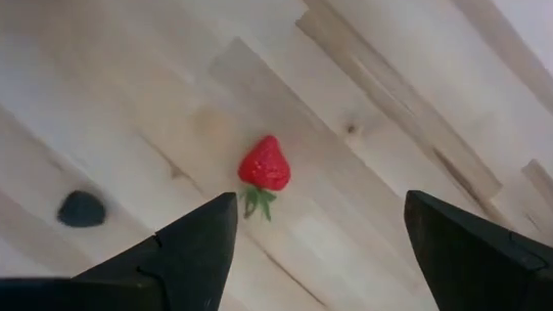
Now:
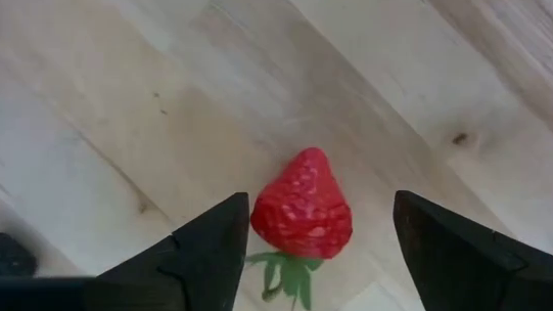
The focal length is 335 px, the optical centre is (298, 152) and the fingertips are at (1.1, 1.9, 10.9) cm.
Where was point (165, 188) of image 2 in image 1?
[190, 163]
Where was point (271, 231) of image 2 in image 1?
[249, 175]
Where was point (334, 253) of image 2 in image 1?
[281, 187]
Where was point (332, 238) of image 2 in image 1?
[280, 179]
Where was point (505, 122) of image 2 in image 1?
[374, 121]
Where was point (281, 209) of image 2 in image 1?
[254, 164]
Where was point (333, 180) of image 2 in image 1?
[283, 150]
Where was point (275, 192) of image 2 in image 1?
[251, 157]
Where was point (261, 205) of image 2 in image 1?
[248, 161]
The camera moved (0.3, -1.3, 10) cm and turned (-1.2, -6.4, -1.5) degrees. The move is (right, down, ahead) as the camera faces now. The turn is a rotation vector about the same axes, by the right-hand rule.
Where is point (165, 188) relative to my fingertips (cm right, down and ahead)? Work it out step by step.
In image 1: (190, 163)
Lens distortion: small
Corrected for the turn = (190, 163) rotated by (1.2, 6.4, 1.5) degrees = (230, 153)
Shift in x = 230 - 165 = 65 px
Pixels from centre = 230 - 298 = -68 px
Depth = (focal length * move right - pixels from centre * move ahead) / shift = (335 * 0.3 - (-68) * 10) / 65 = (100.5 - (-680)) / 65 = 780.5 / 65 = 12.0 cm
Right of the camera = (x - centre x) * depth / focal length = (165 - 298) * 12.0 / 335 = -4.8 cm
Down from the camera = (y - centre y) * depth / focal length = (188 - 152) * 12.0 / 335 = 1.3 cm
Offset = (right, down, depth) - fingertips = (-4.8, 1.3, 12.0) - (1.1, 1.9, 10.9) = (-5.9, -0.6, 1.1) cm
Between the fingers? no
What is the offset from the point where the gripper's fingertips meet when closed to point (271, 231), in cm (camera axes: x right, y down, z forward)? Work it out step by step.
In image 1: (249, 175)
Lens distortion: small
Corrected for the turn = (249, 175) rotated by (1.2, 6.4, 1.5) degrees = (286, 167)
Shift in y = 167 - 231 = -64 px
Pixels from centre = 167 - 152 = 15 px
Depth = (focal length * move down - pixels from centre * move ahead) / shift = (335 * (-1.3) - 15 * 10) / (-64) = (-435.5 - 150) / (-64) = -585.5 / (-64) = 9.1 cm
Right of the camera = (x - centre x) * depth / focal length = (271 - 298) * 9.1 / 335 = -0.7 cm
Down from the camera = (y - centre y) * depth / focal length = (231 - 152) * 9.1 / 335 = 2.1 cm
Offset = (right, down, depth) - fingertips = (-0.7, 2.1, 9.1) - (1.1, 1.9, 10.9) = (-1.8, 0.2, -1.8) cm
Between the fingers? yes
